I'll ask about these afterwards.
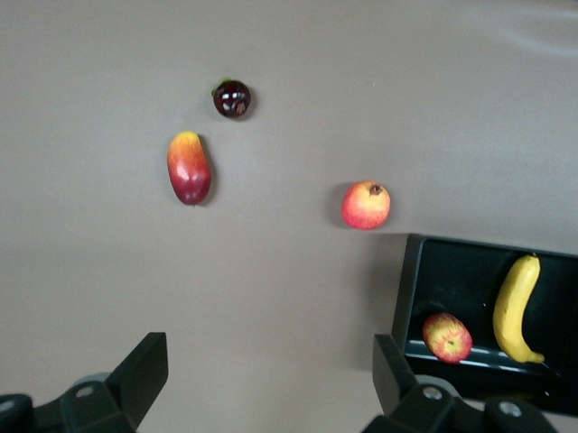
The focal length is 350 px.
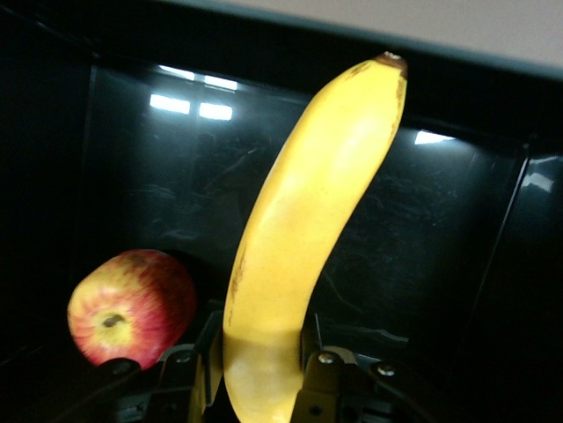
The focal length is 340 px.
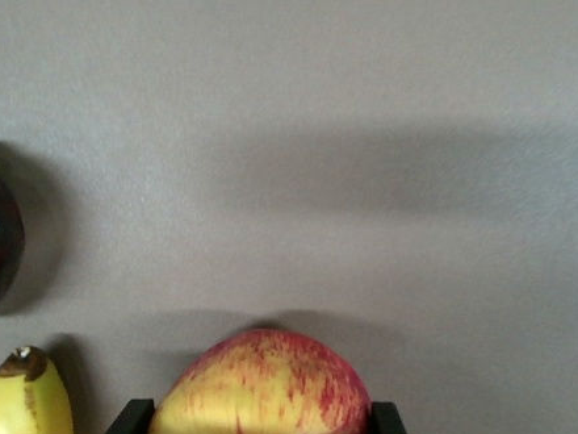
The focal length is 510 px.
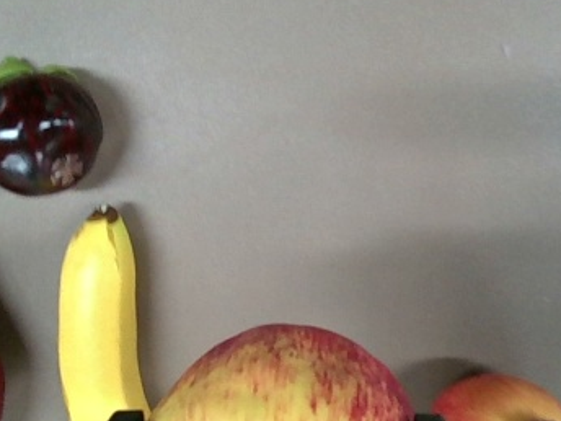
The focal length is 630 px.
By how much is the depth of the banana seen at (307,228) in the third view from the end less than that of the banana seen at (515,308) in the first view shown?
0.447 metres.
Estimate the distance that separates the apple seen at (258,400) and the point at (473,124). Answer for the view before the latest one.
0.121 metres.
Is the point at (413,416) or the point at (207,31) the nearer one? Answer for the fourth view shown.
The point at (413,416).
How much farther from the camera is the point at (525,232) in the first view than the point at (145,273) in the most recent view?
0.243 metres.
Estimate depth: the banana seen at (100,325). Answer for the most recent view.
0.320 metres.
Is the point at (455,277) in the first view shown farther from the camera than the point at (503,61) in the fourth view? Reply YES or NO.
YES.
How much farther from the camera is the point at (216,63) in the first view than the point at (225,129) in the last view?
0.260 metres.
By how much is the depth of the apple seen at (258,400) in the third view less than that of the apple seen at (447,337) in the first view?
0.425 metres.
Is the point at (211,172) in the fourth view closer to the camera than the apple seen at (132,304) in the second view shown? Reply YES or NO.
NO.
